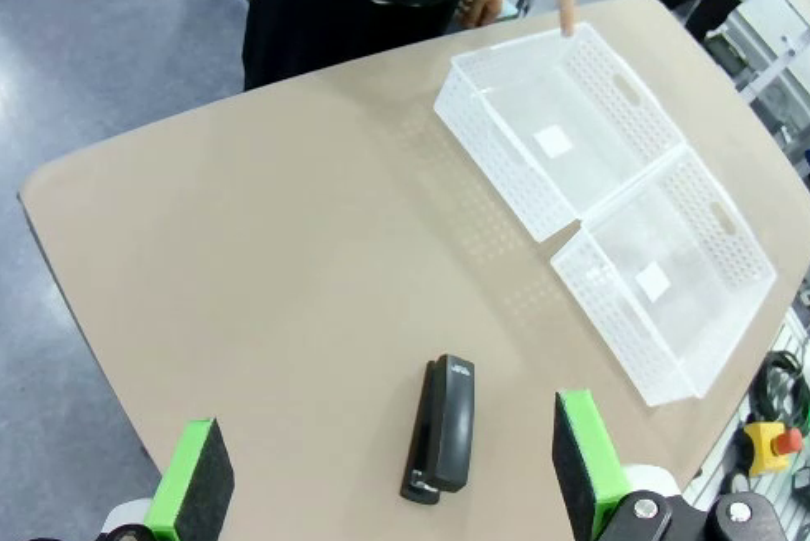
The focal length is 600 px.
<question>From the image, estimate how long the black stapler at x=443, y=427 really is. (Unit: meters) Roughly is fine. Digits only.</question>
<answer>0.12</answer>
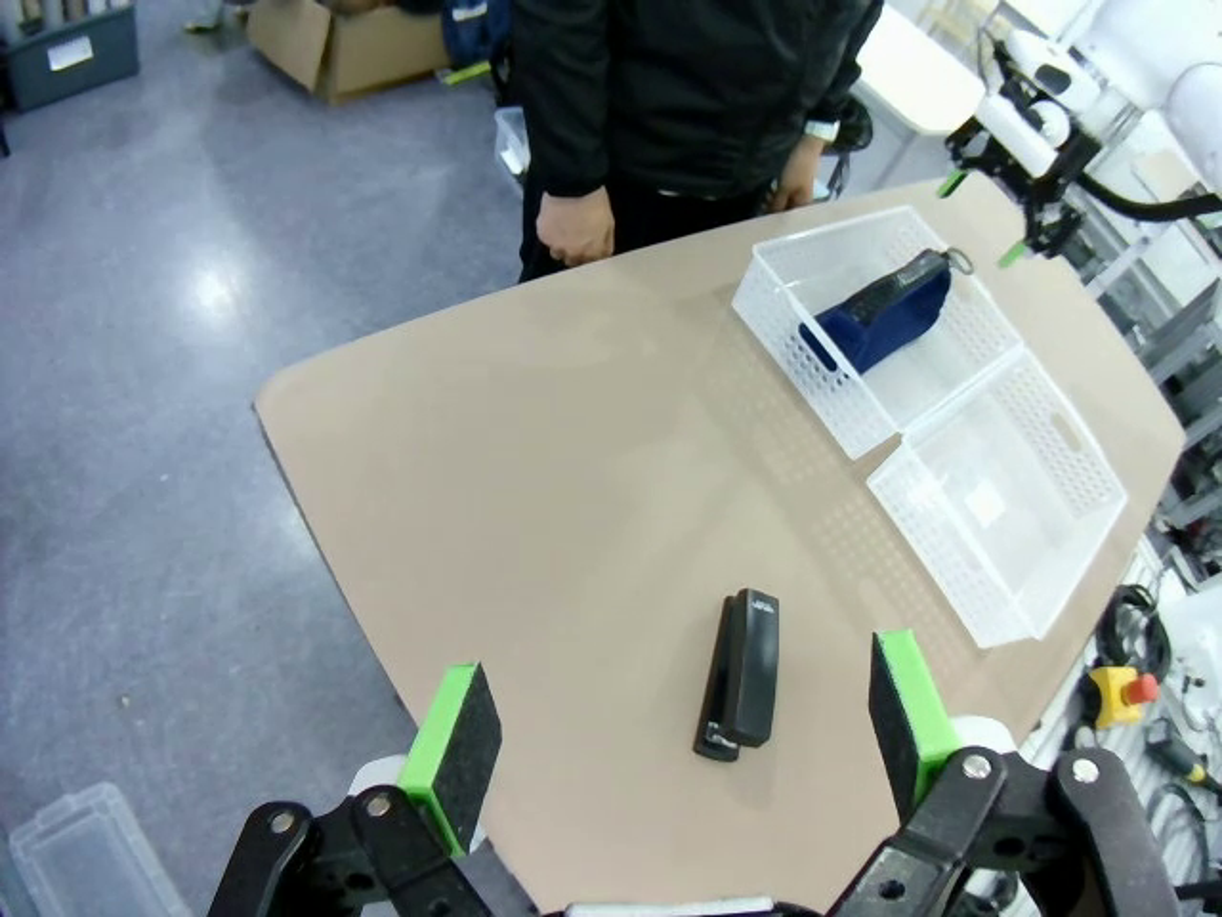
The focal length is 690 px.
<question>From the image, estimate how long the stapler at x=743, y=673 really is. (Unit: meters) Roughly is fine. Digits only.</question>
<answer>0.12</answer>
